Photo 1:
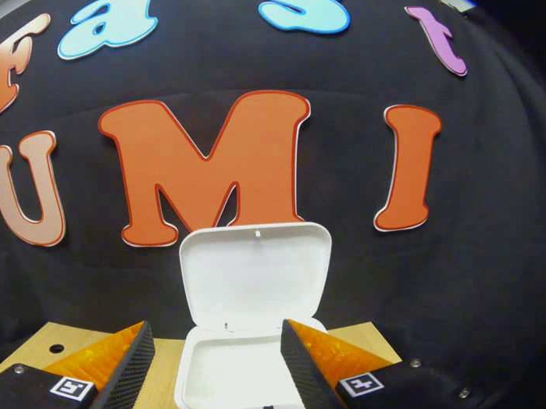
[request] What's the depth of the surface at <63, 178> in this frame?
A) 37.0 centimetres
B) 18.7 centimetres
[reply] A
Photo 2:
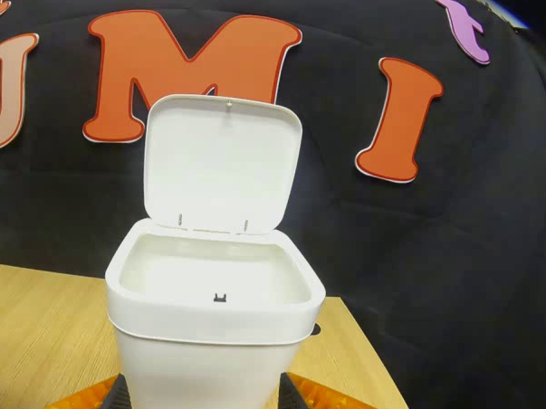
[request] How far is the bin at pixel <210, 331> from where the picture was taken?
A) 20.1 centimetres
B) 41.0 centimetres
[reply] A
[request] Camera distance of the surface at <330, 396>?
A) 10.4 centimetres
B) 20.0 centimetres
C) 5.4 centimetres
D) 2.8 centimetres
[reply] A
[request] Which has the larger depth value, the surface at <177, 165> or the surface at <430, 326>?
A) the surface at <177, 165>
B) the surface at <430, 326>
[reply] B
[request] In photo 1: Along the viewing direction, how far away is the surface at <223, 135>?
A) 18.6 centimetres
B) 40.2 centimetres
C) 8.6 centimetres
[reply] B
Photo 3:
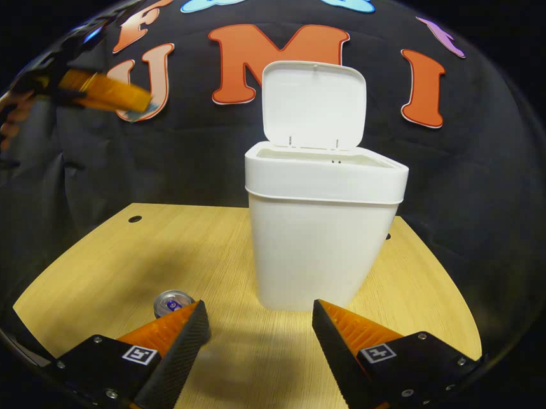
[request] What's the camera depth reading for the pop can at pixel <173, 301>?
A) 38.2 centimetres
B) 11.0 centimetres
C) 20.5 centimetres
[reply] C
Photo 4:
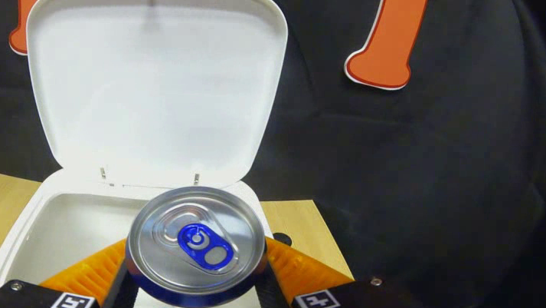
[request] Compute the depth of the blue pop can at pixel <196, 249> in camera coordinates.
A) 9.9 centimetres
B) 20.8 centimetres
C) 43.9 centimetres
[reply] A
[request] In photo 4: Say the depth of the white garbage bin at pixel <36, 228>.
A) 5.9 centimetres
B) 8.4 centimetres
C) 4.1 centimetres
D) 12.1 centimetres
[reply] D
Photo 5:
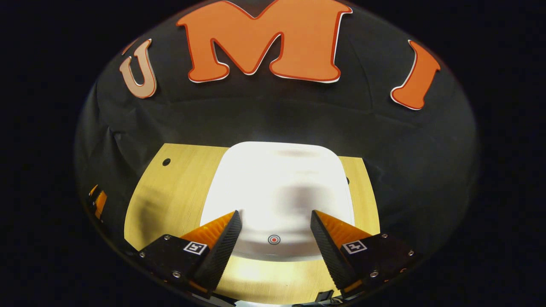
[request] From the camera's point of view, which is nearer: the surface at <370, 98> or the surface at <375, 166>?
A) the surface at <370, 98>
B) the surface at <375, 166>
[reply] A
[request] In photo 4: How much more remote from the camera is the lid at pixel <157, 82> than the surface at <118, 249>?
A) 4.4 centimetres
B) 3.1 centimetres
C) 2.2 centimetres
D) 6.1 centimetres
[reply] A
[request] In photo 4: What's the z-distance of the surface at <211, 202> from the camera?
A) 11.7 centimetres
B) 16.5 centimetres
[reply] A
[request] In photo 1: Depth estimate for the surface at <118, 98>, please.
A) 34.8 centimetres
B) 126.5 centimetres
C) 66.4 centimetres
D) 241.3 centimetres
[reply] A
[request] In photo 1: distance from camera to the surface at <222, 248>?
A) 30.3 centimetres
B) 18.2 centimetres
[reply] A
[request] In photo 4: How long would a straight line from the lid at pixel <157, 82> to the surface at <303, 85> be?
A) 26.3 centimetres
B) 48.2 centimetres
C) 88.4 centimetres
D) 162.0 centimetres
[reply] A
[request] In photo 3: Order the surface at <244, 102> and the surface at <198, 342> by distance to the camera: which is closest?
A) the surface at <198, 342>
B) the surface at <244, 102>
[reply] A
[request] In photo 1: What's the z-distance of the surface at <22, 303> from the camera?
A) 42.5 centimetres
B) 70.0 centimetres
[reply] A
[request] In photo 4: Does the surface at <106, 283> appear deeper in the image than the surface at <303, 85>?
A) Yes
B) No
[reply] B
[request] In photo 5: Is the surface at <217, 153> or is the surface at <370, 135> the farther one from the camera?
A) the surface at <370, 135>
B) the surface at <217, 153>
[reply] B
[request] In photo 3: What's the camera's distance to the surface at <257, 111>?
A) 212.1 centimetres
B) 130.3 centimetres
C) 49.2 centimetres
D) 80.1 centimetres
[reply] C
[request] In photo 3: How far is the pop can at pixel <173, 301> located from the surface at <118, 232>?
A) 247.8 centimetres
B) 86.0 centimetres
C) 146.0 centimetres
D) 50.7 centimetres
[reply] D
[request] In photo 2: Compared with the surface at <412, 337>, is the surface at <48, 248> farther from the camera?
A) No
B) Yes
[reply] A
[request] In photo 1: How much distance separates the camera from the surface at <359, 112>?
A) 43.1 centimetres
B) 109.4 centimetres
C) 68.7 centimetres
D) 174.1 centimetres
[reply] A
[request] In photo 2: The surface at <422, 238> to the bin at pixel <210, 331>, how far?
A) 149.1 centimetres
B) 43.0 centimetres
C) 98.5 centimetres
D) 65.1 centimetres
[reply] D
